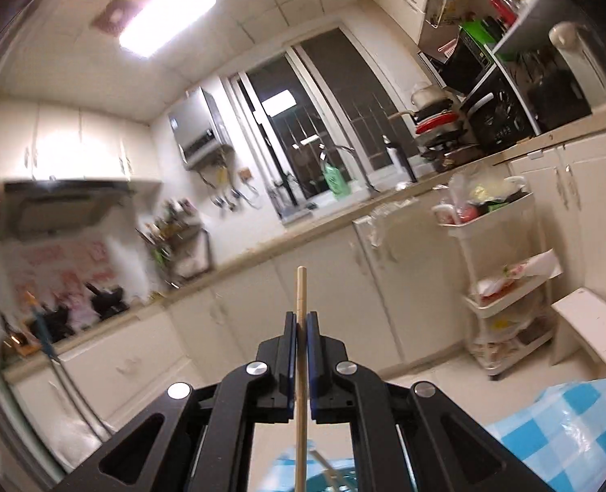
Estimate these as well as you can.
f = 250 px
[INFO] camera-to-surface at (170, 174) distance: 1.70 m.
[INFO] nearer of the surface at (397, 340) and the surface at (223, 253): The surface at (397, 340).
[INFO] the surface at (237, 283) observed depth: 1.13 m.
